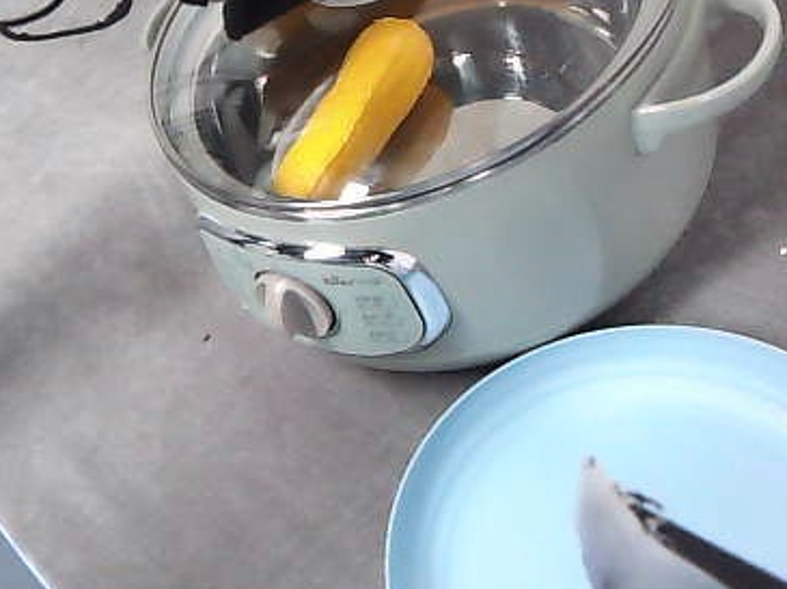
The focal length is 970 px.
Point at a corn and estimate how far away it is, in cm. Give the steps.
Position in the image: (352, 108)
Endpoints: (325, 95), (390, 135)
Size in the image = √((390 − 325)² + (135 − 95)²) = 76 px
Actual size ≈ 3.8 cm
Distance from the camera = focal length × actual size / size in the image = 970 × 3.8 / 76 = 48.5 cm
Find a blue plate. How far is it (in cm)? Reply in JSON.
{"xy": [537, 551], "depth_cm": 40.2}
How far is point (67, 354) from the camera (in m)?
0.585
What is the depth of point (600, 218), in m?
0.386
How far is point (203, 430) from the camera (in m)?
0.513
